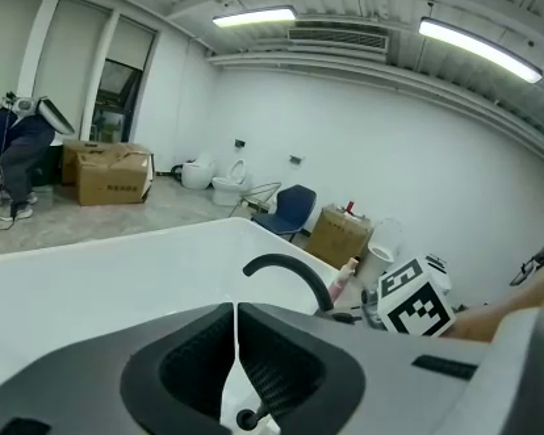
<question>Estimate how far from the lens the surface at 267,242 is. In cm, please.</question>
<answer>The depth is 119.6cm.</answer>
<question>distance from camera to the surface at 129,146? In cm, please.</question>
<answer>Somewhere near 186.2cm.</answer>
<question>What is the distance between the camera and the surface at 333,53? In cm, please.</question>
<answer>About 215.2cm from the camera.</answer>
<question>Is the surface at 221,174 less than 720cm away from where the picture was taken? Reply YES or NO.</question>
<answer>YES.</answer>
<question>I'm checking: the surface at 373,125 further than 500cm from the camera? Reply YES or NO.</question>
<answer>NO.</answer>
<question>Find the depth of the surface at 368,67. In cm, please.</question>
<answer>Estimated at 207.2cm.</answer>
